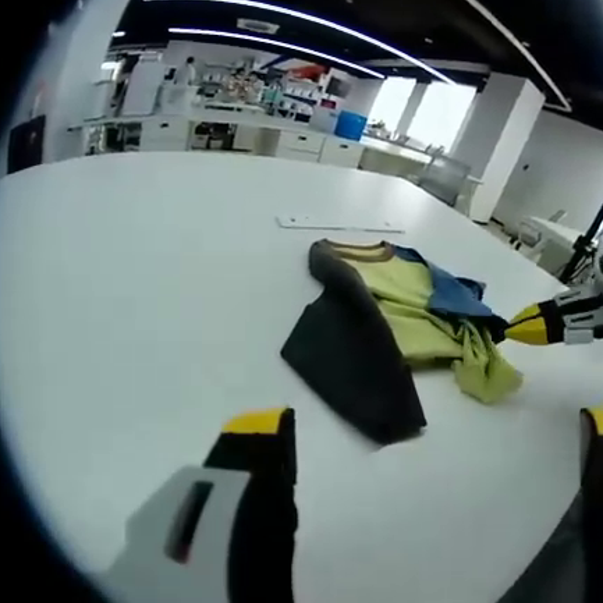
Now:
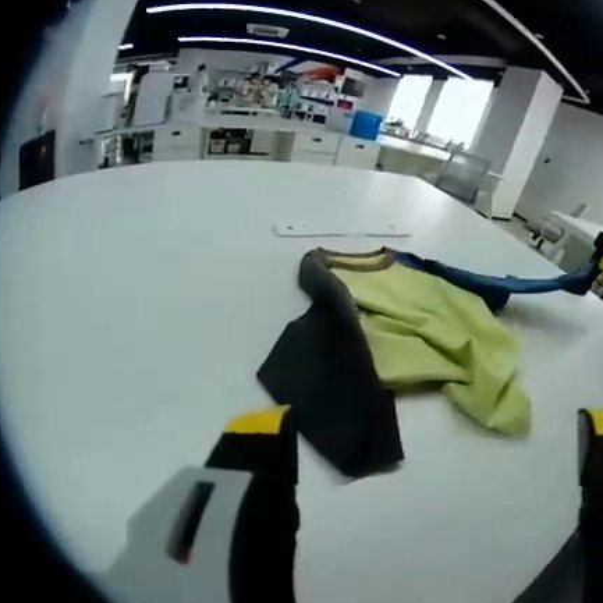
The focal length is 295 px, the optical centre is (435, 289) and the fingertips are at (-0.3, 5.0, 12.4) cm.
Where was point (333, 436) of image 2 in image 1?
[360, 407]
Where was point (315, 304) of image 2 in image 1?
[327, 289]
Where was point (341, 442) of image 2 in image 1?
[369, 412]
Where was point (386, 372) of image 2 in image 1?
[405, 349]
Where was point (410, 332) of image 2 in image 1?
[417, 314]
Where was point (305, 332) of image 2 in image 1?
[323, 313]
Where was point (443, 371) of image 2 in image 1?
[451, 349]
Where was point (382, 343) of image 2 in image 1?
[395, 324]
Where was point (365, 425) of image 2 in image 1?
[388, 397]
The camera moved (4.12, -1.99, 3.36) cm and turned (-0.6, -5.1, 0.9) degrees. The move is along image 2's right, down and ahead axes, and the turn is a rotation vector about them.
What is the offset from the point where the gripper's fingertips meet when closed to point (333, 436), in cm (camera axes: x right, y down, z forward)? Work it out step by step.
Same point in image 1: (360, 407)
Lens distortion: too large to triangulate
Depth by eye ≈ 20.7 cm
Right of the camera ≈ -8.3 cm
Down from the camera ≈ 11.9 cm
Offset = (right, down, depth) - fingertips = (-8.3, 11.9, 20.7) - (-0.3, 5.0, 12.4) = (-8.0, 6.9, 8.3) cm
If I closed now, would that point be between the fingertips? no
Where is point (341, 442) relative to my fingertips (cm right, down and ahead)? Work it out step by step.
Same point in image 1: (369, 412)
Lens distortion: too large to triangulate
Depth by eye ≈ 20.4 cm
Right of the camera ≈ -7.5 cm
Down from the camera ≈ 12.2 cm
Offset = (right, down, depth) - fingertips = (-7.5, 12.2, 20.4) - (-0.3, 5.0, 12.4) = (-7.2, 7.2, 8.0) cm
If I closed now, would that point be between the fingertips? no
